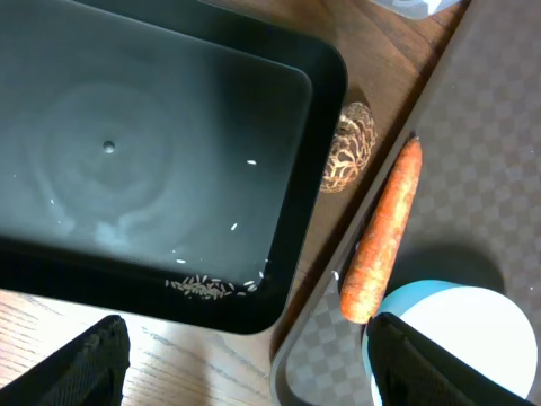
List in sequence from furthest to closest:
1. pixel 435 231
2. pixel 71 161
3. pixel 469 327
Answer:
pixel 435 231
pixel 469 327
pixel 71 161

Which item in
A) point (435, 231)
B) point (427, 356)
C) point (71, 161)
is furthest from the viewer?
point (435, 231)

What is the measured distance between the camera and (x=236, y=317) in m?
0.25

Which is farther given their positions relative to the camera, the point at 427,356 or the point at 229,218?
the point at 229,218

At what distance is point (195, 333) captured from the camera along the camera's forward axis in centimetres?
26.9

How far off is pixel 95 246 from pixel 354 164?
0.604ft

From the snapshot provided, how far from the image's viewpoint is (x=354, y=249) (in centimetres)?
27.8

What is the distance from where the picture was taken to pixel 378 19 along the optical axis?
25.7 centimetres

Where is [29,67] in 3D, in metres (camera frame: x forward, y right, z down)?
(0.222, -0.153, -0.086)

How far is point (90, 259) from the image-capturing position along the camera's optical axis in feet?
0.81

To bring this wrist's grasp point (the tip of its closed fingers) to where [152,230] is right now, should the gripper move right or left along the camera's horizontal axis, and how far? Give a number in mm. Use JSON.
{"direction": "left", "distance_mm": 76}

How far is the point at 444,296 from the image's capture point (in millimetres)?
247

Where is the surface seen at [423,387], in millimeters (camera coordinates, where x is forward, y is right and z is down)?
(71, 29, 35)

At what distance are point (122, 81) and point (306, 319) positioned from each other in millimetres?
214

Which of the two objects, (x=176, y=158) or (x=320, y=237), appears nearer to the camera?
(x=176, y=158)

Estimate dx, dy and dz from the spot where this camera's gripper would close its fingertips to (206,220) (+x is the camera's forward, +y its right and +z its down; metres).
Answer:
(0.160, -0.039, -0.022)

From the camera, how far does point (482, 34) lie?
27.0 cm

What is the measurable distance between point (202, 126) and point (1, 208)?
144mm

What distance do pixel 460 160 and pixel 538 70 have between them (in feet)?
0.29

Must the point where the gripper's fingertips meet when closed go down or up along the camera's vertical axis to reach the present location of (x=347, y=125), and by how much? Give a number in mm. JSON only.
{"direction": "up", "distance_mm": 83}

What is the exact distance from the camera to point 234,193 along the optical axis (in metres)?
0.26

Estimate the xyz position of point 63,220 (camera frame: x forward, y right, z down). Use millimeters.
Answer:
(239, -140, 12)

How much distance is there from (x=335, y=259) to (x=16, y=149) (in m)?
0.23

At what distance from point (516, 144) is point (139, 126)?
0.28 meters

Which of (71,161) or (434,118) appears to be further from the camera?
(434,118)

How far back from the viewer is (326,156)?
228 millimetres

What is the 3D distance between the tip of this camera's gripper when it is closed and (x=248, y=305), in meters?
0.17
